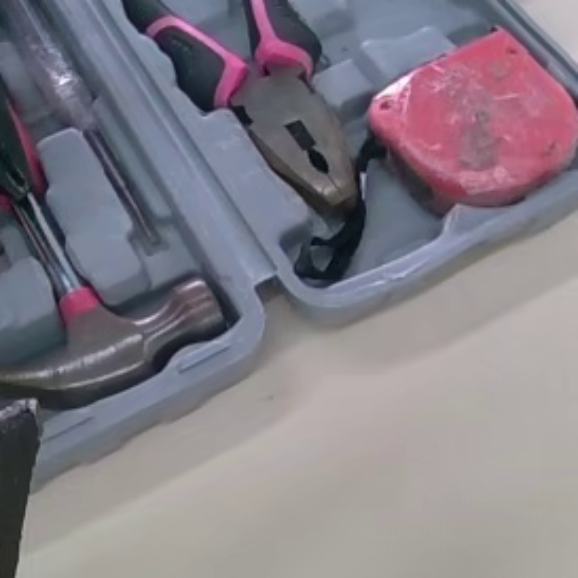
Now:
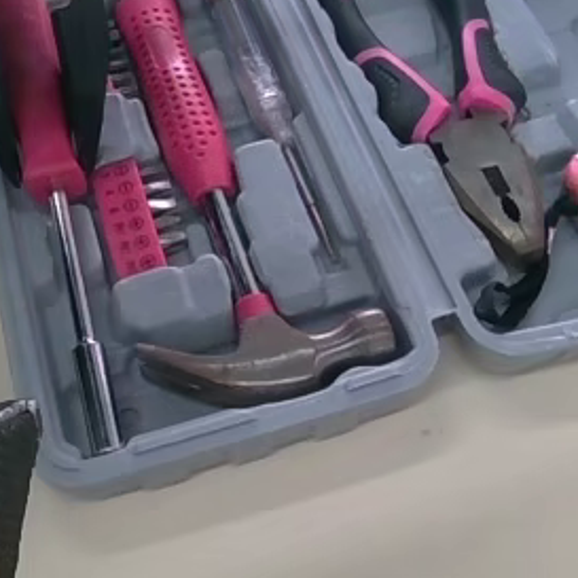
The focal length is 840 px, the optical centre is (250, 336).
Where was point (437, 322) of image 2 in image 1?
[261, 287]
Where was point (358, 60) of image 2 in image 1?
[150, 32]
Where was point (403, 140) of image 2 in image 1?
[205, 108]
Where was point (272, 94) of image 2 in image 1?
[67, 80]
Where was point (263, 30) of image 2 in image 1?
[49, 15]
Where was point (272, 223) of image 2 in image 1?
[84, 213]
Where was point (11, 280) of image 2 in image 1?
out of view
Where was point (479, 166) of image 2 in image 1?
[283, 123]
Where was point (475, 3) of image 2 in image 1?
out of view
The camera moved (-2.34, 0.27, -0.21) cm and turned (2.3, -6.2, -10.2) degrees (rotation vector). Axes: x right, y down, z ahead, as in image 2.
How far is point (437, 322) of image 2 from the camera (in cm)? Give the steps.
In image 1: (261, 287)
Lens distortion: small
Without the rotation = (261, 287) rotated by (-2.3, 6.2, 10.2) degrees = (357, 331)
Shift in x = 357 - 437 = -80 px
Pixels from centre = 357 - 250 = 107 px
Depth = (focal length · move right - pixels from centre · move ahead) / shift = (840 · (-2.34) - 107 · (-0.21)) / (-80) = (-1965.6 - (-22.47)) / (-80) = -1943.13 / (-80) = 24.3 cm
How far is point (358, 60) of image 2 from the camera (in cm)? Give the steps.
In image 1: (150, 32)
Lens distortion: small
Without the rotation = (150, 32) rotated by (-2.3, 6.2, 10.2) degrees = (293, 66)
Shift in x = 293 - 358 = -65 px
Pixels from centre = 293 - 250 = 43 px
Depth = (focal length · move right - pixels from centre · move ahead) / shift = (840 · (-2.34) - 43 · (-0.21)) / (-65) = (-1965.6 - (-9.03)) / (-65) = -1956.57 / (-65) = 30.1 cm
